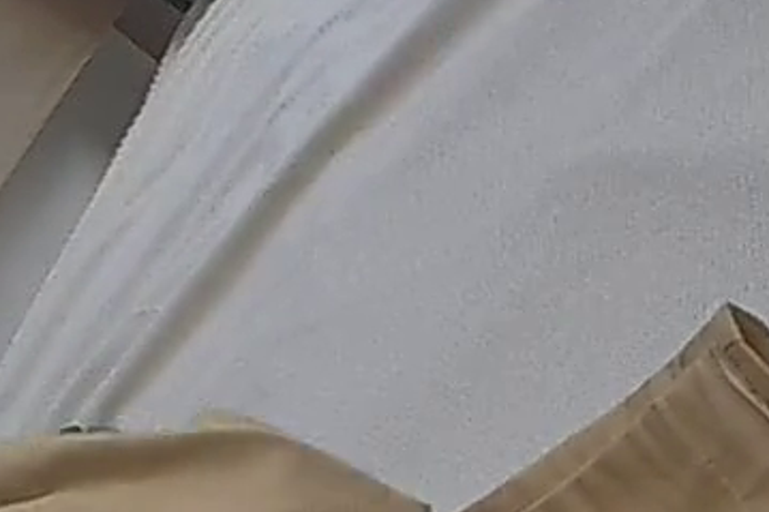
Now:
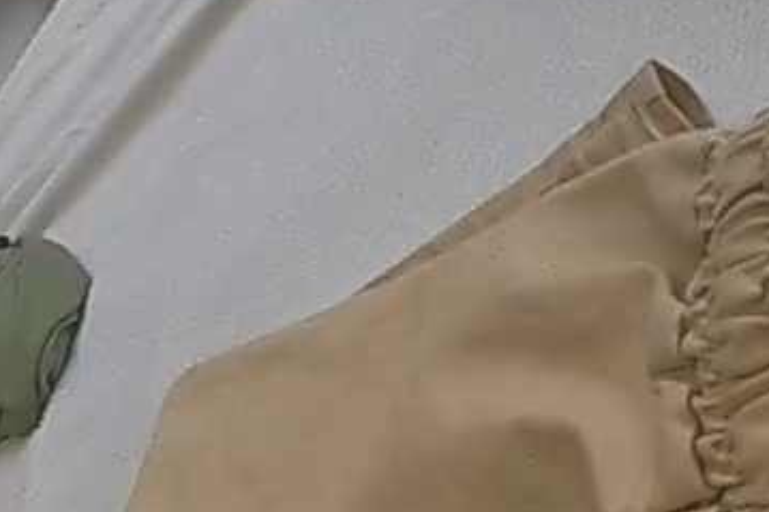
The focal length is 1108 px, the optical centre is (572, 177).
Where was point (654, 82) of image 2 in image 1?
[730, 326]
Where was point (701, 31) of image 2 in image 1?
out of view
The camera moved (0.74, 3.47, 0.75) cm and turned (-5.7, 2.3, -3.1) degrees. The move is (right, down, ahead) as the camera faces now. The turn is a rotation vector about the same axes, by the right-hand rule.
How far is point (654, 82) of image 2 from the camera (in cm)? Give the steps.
In image 1: (730, 326)
Lens distortion: small
Corrected for the turn = (730, 326) rotated by (5.7, -2.3, 3.1) degrees = (678, 221)
Shift in y = 221 − 82 = 139 px
Pixels from centre = 221 − 177 = 44 px
Depth = (focal length × move down − pixels from centre × move ahead) ÷ shift = (1108 × 3.47 − 44 × 0.75) ÷ 139 = (3844.76 − 33) ÷ 139 = 3811.76 ÷ 139 = 27.4 cm
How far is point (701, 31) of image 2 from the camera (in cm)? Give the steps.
In image 1: out of view, so can't triangulate
Depth by eye ≈ 29.8 cm
